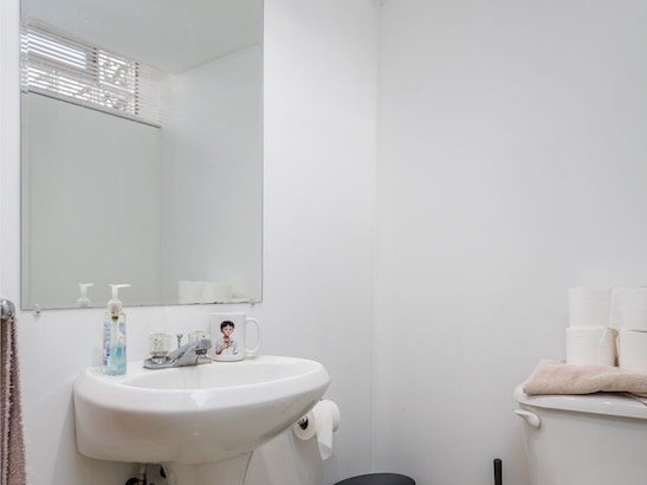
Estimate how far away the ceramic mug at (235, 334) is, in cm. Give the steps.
Endpoints: (210, 336), (260, 336)
Actual size ≈ 13.7 cm
Size in pixels = 260 − 210 = 50 px
Focal length ≈ 520 px
Distance from the camera = focal length × actual size ÷ size in pixels = 520 × 13.7 ÷ 50 = 142.5 cm
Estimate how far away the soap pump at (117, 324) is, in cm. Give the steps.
Endpoints: (116, 284), (114, 376)
Actual size ≈ 21.1 cm
Size in pixels = √((116 − 114)² + (376 − 284)²) = 92 px
Distance from the camera = focal length × actual size ÷ size in pixels = 520 × 21.1 ÷ 92 = 119.3 cm
